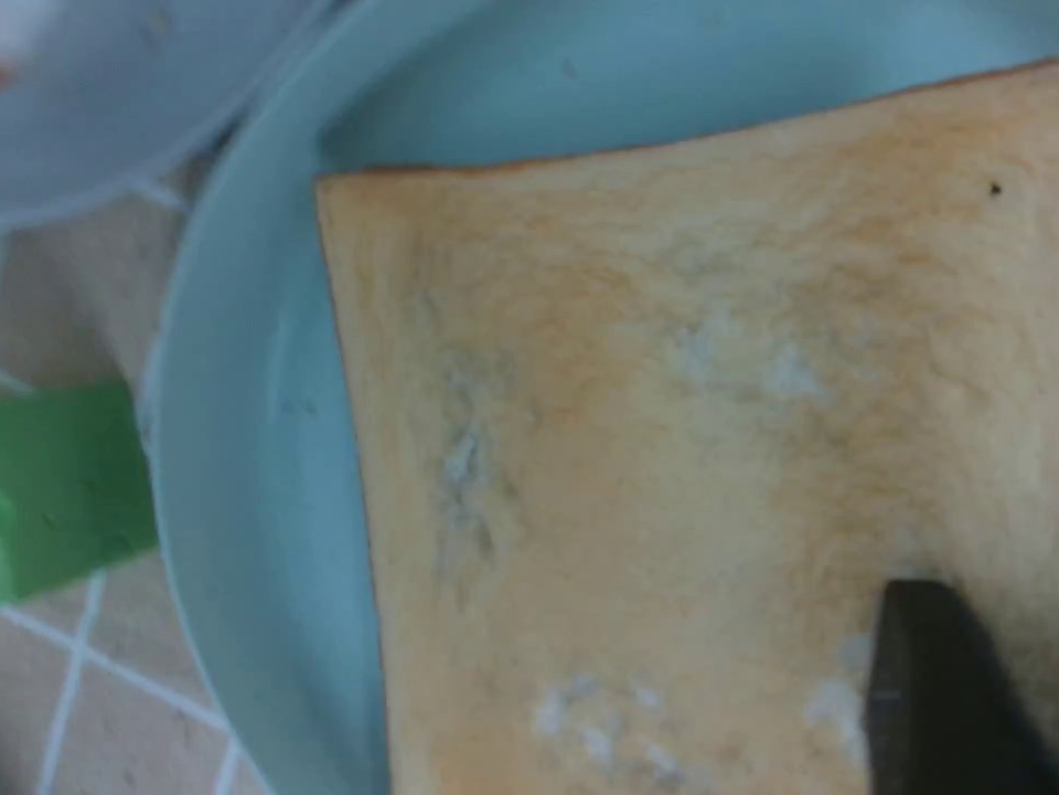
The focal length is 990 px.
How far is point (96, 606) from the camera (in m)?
0.212
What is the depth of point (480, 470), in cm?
13.7
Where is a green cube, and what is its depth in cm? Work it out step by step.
Position in the image: (36, 493)
Opposite edges: (18, 396), (49, 590)
Apparent span = √((49 − 18)² + (590 − 396)²) = 196 px
Actual span ≈ 3.4 cm
Depth = focal length × actual span ÷ apparent span = 990 × 3.4 ÷ 196 = 17.2 cm
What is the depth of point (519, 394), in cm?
13.5
